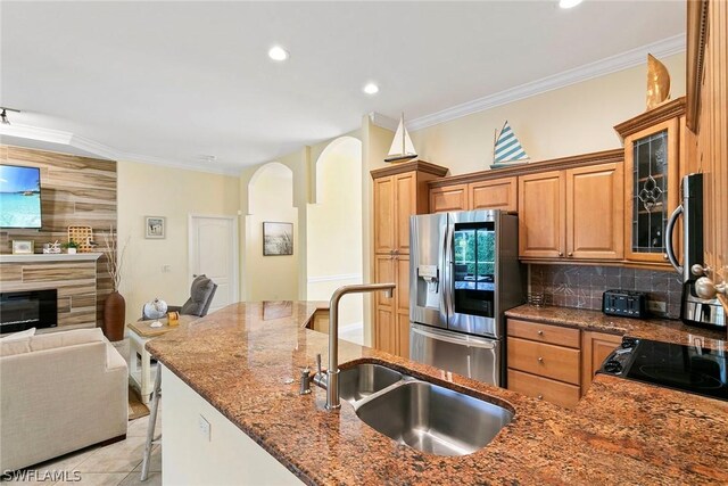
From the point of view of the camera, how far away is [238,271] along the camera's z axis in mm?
6477

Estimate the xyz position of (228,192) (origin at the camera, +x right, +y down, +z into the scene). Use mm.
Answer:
(-2660, -979, 6484)

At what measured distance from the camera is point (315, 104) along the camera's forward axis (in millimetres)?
3383

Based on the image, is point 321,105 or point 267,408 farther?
point 321,105

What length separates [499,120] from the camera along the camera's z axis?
323cm

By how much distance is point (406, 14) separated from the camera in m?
2.08

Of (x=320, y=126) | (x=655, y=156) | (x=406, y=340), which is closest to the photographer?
(x=655, y=156)

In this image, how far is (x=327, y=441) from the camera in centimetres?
88

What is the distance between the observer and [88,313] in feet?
15.8

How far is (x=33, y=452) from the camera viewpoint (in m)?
2.22

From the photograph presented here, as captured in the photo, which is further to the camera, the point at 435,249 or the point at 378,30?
the point at 435,249

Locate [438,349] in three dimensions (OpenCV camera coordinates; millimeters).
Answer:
(663, 951, 2947)

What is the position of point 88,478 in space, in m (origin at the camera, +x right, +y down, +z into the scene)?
(-1.80, 1.54, 2.16)

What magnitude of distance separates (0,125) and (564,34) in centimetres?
589

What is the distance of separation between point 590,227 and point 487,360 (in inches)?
51.3

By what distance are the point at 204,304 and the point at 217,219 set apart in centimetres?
246

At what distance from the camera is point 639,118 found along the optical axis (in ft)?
6.86

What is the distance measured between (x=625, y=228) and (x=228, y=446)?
2.67m

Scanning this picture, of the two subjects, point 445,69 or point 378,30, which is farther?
point 445,69

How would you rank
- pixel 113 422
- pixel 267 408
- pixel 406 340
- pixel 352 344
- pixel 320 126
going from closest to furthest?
pixel 267 408 < pixel 352 344 < pixel 113 422 < pixel 406 340 < pixel 320 126

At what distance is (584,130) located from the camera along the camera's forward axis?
278 cm

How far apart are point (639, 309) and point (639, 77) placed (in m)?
1.74

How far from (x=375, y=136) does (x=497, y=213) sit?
1.77m
